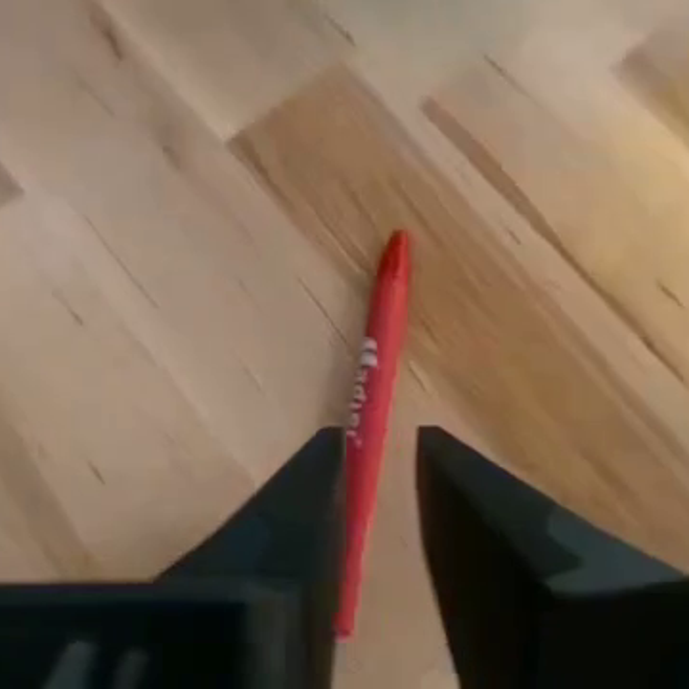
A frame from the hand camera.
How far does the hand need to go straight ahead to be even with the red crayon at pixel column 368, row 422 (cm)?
2.0 centimeters
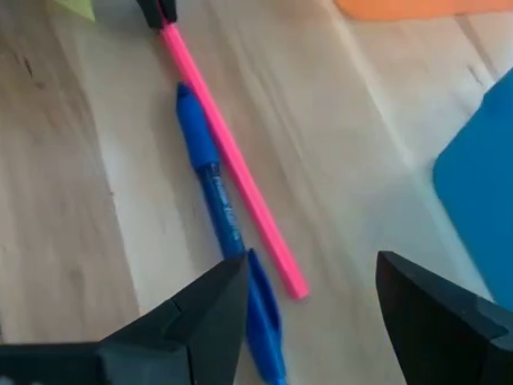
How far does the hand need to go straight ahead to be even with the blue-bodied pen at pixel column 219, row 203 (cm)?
4.2 centimeters
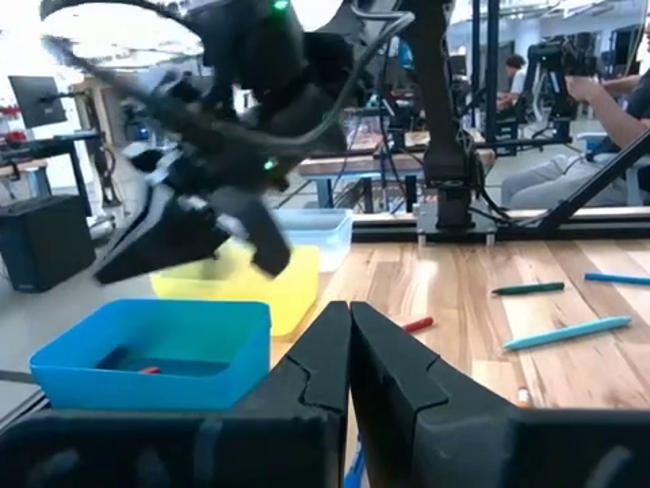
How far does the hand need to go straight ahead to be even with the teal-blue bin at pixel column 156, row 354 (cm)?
30.7 centimeters
